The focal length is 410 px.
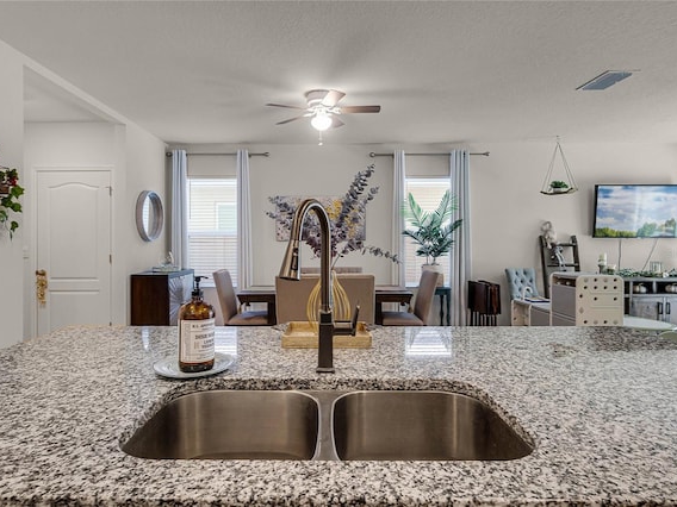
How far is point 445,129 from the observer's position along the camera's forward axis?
4.78m

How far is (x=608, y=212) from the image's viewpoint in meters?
5.54

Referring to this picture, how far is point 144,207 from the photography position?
4.68 meters

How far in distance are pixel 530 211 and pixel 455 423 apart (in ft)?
17.5

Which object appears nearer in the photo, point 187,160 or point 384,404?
point 384,404

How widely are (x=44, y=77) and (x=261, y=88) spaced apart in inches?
64.0

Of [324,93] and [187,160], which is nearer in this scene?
[324,93]

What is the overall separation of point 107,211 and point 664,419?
15.2ft

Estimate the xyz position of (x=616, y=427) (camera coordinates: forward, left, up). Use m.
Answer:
(0.69, -0.46, -0.29)

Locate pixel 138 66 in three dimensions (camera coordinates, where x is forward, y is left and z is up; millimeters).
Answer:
(3011, 1477, 1387)

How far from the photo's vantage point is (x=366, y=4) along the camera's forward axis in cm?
228

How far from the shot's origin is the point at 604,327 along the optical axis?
5.08ft

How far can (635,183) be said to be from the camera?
18.5 feet

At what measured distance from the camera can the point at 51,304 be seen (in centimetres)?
419

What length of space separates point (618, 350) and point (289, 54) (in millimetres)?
2601

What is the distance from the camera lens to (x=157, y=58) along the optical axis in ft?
9.48

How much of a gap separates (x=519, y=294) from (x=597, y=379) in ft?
15.5

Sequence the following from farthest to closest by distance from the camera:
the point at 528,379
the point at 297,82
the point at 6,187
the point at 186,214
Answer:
the point at 186,214, the point at 297,82, the point at 6,187, the point at 528,379

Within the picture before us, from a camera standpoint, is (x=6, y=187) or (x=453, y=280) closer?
(x=6, y=187)

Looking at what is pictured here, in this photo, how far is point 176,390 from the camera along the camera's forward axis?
0.88 meters

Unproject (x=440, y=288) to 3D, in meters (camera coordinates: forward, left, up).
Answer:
(5.20, -1.27, -0.44)

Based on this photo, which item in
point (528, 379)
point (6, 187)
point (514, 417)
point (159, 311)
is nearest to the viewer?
point (514, 417)

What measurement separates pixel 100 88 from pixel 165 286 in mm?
1953
